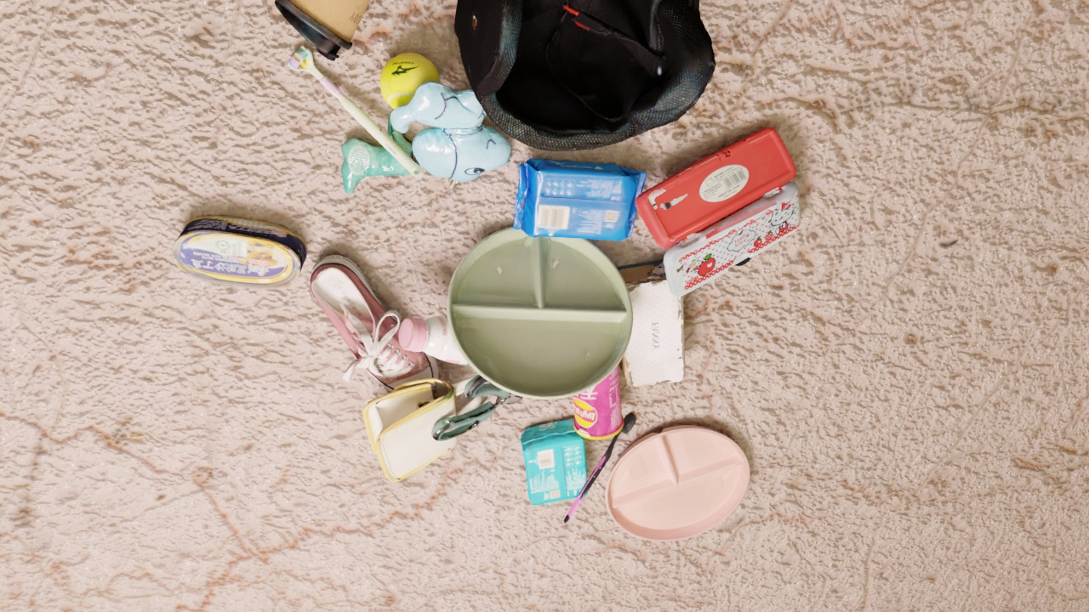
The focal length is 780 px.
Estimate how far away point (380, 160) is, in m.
0.899
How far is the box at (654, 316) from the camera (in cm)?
105.7
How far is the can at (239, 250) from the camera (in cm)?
94.1
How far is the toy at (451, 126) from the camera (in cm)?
88.3
